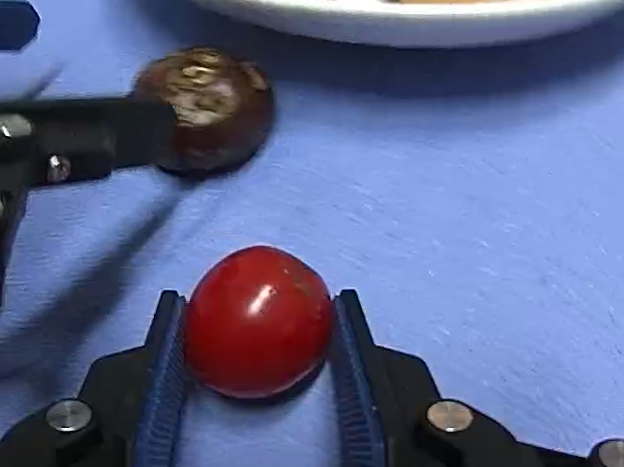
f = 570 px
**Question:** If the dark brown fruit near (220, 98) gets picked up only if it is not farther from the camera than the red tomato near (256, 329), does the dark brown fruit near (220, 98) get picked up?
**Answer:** No

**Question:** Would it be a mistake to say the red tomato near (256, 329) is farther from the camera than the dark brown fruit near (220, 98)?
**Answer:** Yes

